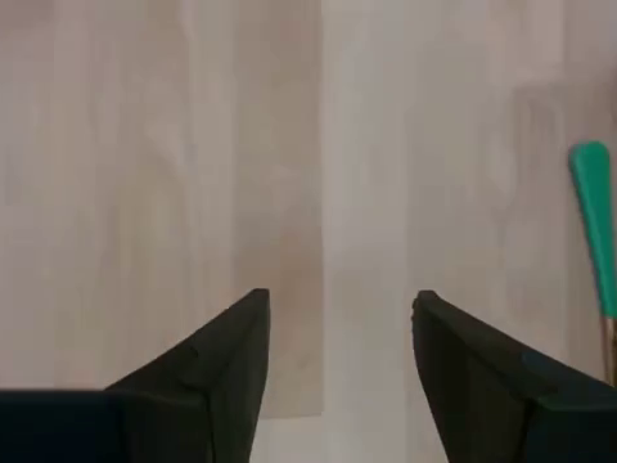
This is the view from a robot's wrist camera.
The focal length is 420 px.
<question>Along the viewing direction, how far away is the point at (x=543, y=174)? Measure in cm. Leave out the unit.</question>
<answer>23.8</answer>
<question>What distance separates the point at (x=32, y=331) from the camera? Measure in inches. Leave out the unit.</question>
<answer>8.3</answer>
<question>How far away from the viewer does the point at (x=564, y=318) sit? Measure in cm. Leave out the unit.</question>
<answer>23.6</answer>
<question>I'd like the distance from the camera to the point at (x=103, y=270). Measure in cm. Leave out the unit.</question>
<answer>21.5</answer>
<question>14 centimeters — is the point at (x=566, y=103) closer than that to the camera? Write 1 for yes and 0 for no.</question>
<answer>0</answer>
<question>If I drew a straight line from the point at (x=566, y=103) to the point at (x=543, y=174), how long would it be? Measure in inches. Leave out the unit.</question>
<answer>1.7</answer>
